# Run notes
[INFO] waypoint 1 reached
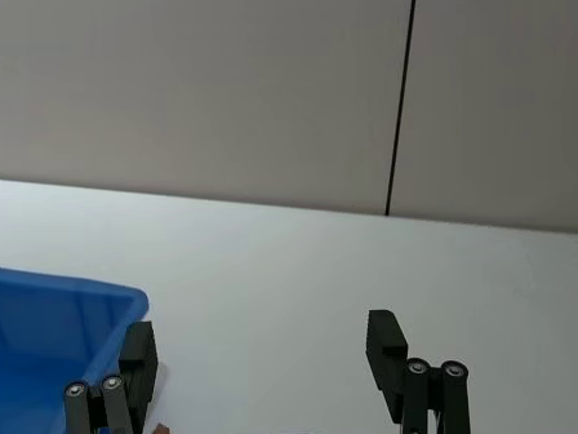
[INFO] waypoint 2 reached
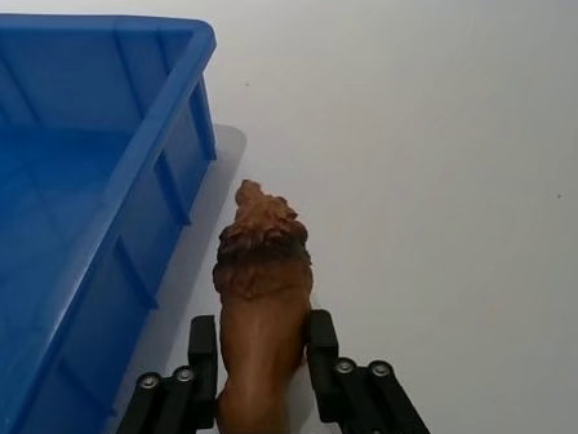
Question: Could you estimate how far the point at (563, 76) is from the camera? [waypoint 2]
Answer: About 314mm.

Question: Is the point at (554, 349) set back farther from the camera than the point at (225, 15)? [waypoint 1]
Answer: No.

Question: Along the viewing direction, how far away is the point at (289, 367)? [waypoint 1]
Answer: About 386mm.

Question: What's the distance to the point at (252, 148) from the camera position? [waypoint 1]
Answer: About 565mm.

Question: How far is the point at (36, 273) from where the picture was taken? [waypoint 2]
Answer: About 241mm.

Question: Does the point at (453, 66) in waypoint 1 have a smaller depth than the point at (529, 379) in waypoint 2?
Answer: No.

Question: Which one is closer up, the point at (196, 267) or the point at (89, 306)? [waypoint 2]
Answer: The point at (89, 306).

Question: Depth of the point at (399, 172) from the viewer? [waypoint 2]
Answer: About 275mm.

